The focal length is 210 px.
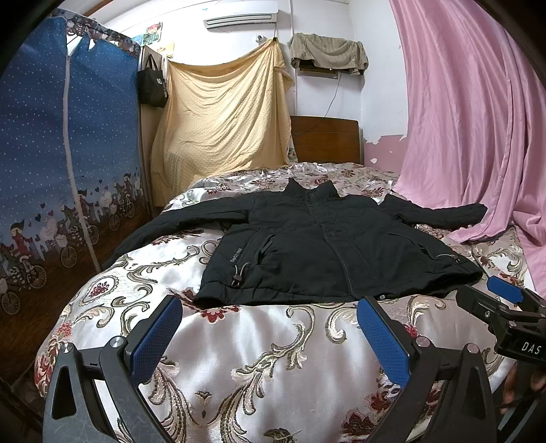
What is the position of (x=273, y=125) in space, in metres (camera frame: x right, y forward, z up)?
(0.032, 1.694, 0.997)

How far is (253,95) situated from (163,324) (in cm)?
190.5

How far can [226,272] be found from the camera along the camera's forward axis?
0.34 meters

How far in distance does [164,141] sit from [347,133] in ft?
5.50

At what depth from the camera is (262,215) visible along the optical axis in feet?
2.02

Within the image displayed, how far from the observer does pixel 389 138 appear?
4.588 ft

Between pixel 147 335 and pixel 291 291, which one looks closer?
pixel 147 335

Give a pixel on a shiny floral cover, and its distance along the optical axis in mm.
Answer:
[259, 344], 199 mm

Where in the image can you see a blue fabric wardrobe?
[68,177]

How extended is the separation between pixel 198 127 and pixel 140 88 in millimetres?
591

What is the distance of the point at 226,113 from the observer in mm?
1493

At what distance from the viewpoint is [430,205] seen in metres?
0.74

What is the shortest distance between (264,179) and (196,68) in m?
1.41

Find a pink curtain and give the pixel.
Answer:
(478, 136)

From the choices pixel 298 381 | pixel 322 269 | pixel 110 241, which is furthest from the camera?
pixel 110 241

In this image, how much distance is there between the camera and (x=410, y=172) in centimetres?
94.7

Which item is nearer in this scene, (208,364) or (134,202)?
(208,364)

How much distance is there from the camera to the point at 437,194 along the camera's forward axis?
75.2 cm

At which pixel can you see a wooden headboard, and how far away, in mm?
(324, 140), 1843 mm

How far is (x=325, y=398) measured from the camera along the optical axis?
145 mm

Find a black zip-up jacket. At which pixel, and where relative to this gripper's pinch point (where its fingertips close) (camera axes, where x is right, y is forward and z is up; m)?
(328, 249), offset (0.123, 0.301, 0.009)

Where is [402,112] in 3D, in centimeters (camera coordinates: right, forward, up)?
(99.7, 114.5, 93.7)
